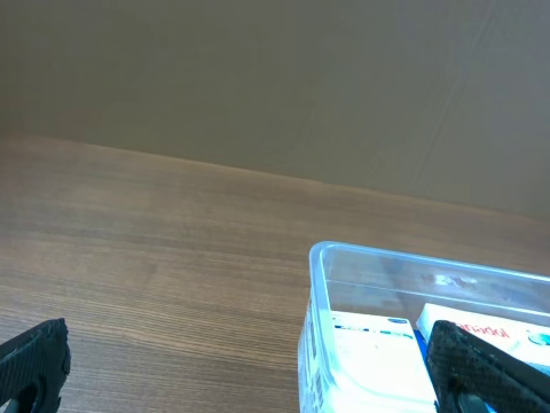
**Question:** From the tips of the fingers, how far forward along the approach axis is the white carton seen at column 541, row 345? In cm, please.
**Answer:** 13.2cm

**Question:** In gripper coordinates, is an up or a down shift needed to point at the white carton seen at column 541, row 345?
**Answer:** Down

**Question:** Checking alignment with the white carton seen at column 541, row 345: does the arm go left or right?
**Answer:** Right

